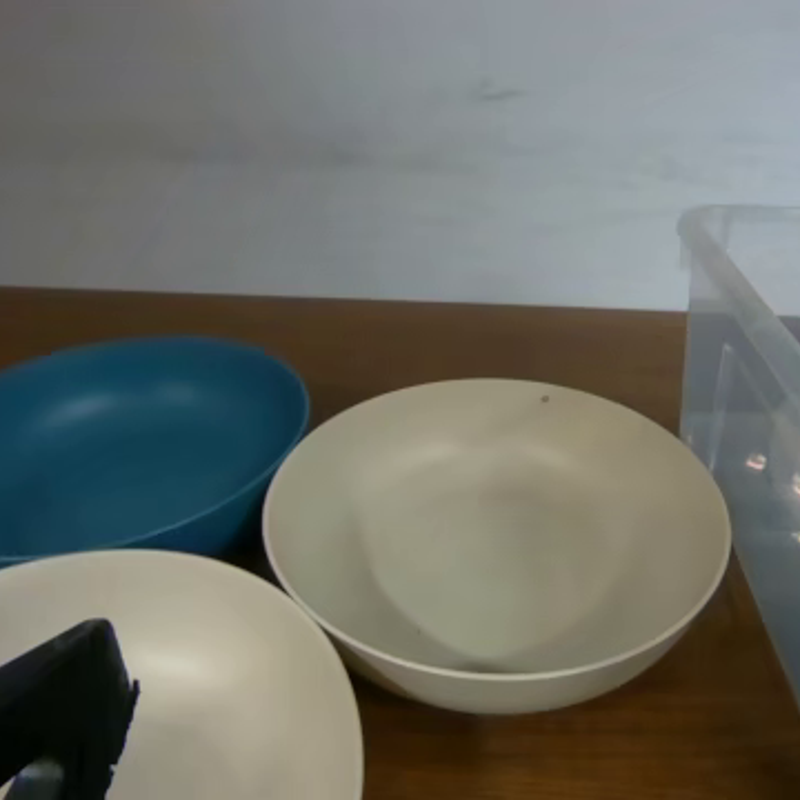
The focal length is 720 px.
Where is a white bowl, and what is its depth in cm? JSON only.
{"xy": [501, 523], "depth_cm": 37.6}
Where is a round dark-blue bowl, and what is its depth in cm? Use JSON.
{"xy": [110, 447], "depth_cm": 43.0}
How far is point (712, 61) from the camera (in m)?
0.526
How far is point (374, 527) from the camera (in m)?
0.367
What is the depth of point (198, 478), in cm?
40.6
